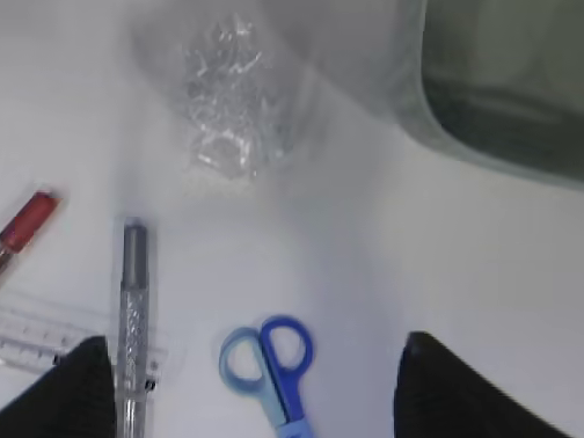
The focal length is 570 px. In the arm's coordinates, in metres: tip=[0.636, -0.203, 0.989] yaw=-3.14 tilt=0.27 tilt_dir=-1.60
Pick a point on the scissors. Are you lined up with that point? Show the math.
Scissors: pixel (277, 386)
Going straight down, the gripper lands at: (242, 221)
Gap right in the image: about 0.019 m
Gap up in the image: about -0.092 m
Image right, in the arm's axes = (cos(yaw), sin(yaw)) = (cos(-3.14), sin(-3.14)) = (-1.000, -0.002)
Image up, in the arm's axes = (-sin(yaw), cos(yaw)) = (0.002, -1.000)
Move = gap right * image right + gap up * image up = 0.019 * (-1.000, -0.002) + (-0.092) * (0.002, -1.000) = (-0.019, 0.092) m
New position = tip + move = (0.636, -0.203) + (-0.019, 0.092) = (0.617, -0.111) m
Distance to move = sqrt((-0.019)^2 + 0.092^2) = 0.094 m
Lined up (within 0.02 m)? 0.094 >= 0.02, so no
